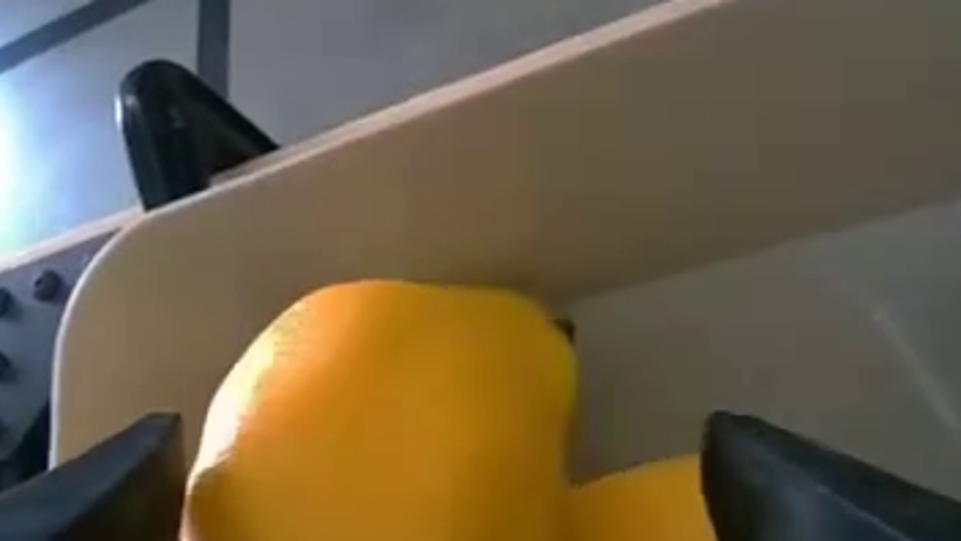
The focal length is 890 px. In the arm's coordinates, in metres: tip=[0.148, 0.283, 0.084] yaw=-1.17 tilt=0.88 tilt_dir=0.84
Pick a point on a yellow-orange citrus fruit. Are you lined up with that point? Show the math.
Yellow-orange citrus fruit: pixel (361, 509)
Where the gripper would land if lowered vertically: (460, 455)
Error right in the picture ≈ -0.010 m
Error up in the picture ≈ -0.006 m
Picture right, in the arm's axes = (cos(yaw), sin(yaw)) = (cos(-1.17), sin(-1.17)) = (0.390, -0.921)
Picture up, in the arm's axes = (-sin(yaw), cos(yaw)) = (0.921, 0.390)
Move = error right × picture right + error up × picture up = -0.010 × (0.390, -0.921) + (-0.006) × (0.921, 0.390) = (-0.009, 0.007) m
Goal = tip + move = (0.148, 0.283) + (-0.009, 0.007) = (0.139, 0.290) m
Length of the move = √((-0.009)² + 0.007²) = 0.011 m
Lined up (within 0.02 m)? 0.011 < 0.02, so yes
